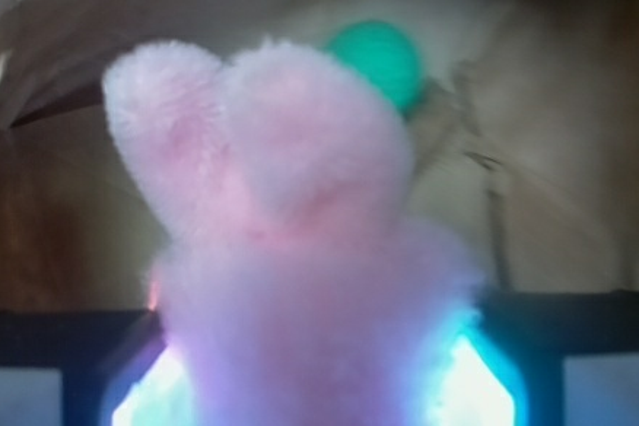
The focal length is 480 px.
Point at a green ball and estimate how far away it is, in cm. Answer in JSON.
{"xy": [374, 47], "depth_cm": 16.8}
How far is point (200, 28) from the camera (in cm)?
19.5
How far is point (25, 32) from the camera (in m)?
0.108
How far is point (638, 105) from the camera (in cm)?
18.7
